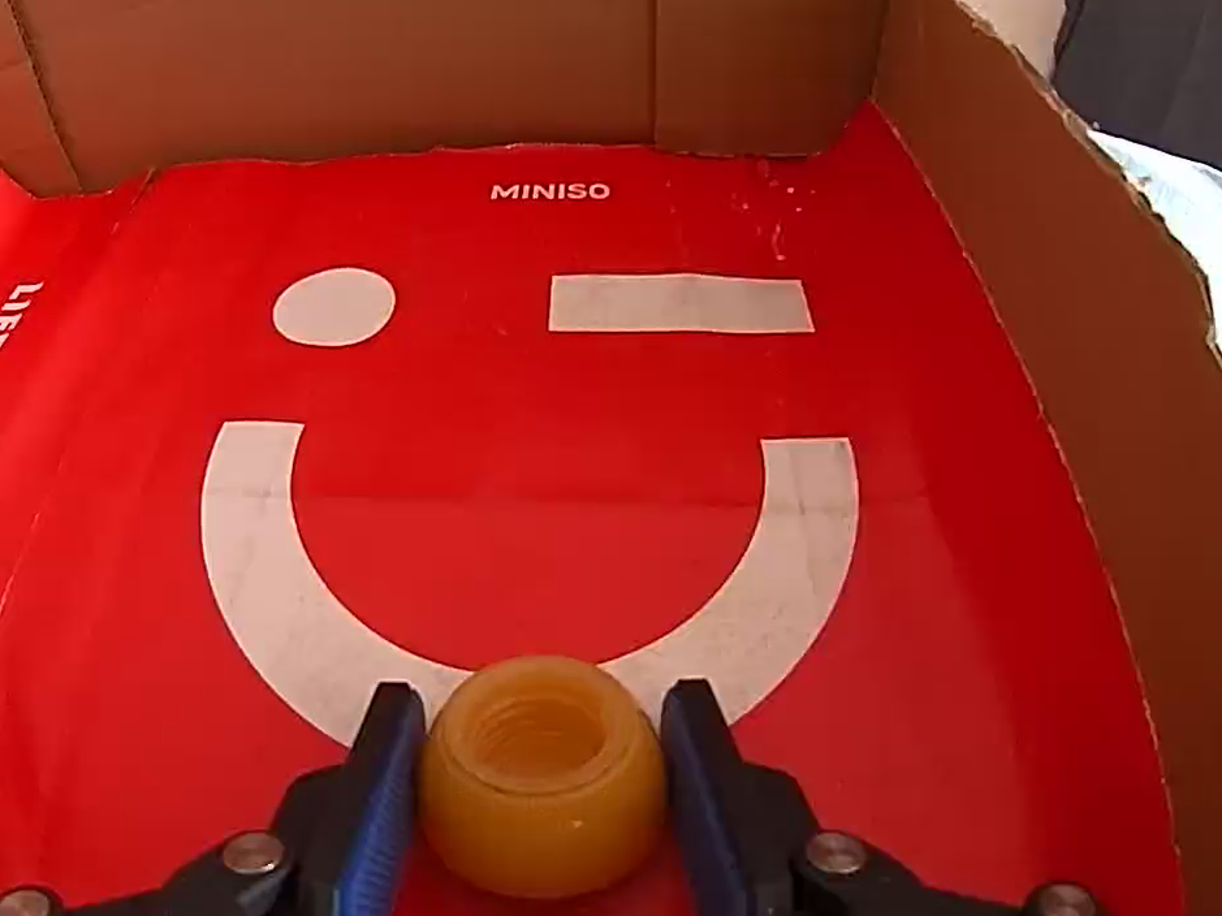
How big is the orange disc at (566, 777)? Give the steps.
True span ≈ 3.2 cm
Edge pixels: (419, 777), (664, 777)
Span in the image = 664 - 419 = 245 px
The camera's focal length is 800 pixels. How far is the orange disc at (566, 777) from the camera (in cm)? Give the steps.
Distance from the camera = focal length · true span / span in the image = 800 · 3.2 / 245 = 10.4 cm
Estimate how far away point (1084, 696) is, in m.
0.10
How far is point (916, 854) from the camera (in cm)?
10.8
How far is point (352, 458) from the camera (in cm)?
16.5
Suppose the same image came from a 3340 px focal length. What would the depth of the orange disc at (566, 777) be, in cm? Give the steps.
Distance from the camera = focal length · true span / span in the image = 3340 · 3.2 / 245 = 43.6 cm
